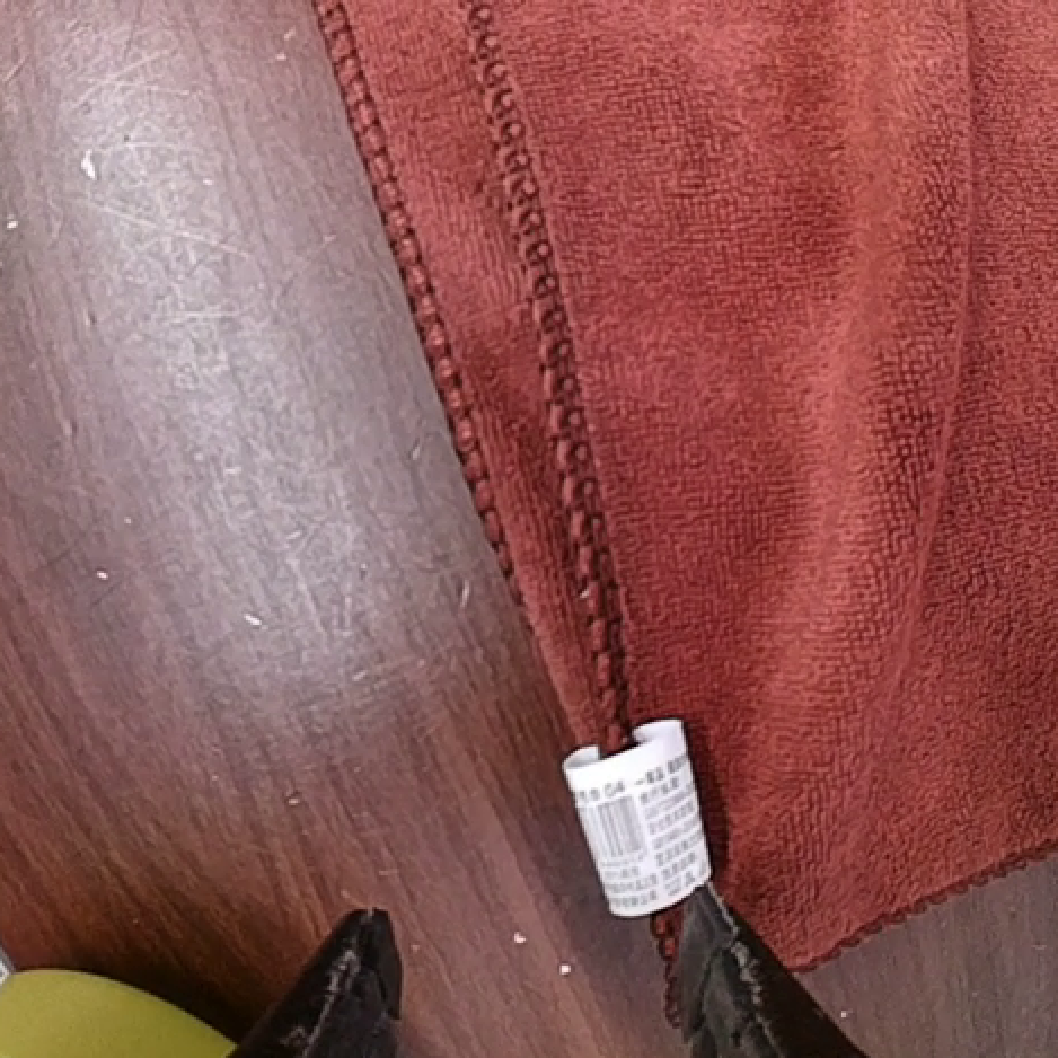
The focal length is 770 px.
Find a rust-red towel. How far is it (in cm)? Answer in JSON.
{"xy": [815, 298], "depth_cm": 11.0}
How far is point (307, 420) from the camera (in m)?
0.118
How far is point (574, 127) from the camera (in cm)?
10.7
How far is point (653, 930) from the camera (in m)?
0.124
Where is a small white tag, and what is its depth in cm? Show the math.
Location: (639, 813)
Edge pixels: (586, 839), (698, 802)
Apparent span = √((698 - 586)² + (839 - 802)²) = 118 px
True span ≈ 1.7 cm
Depth = focal length × true span / apparent span = 770 × 1.7 / 118 = 11.1 cm
